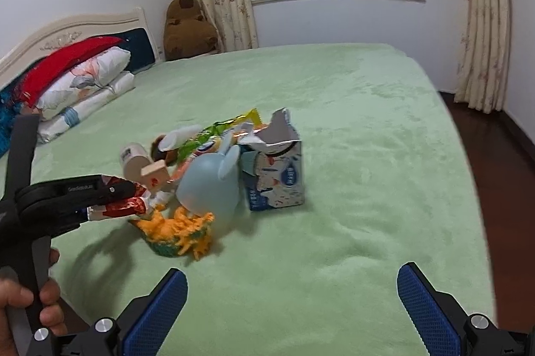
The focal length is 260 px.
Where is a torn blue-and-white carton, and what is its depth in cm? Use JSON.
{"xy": [272, 150], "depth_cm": 22.2}
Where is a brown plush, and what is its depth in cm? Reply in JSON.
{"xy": [189, 35], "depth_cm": 191.7}
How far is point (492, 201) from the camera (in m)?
0.98
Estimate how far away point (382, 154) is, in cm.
32.8
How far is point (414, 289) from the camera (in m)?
0.09
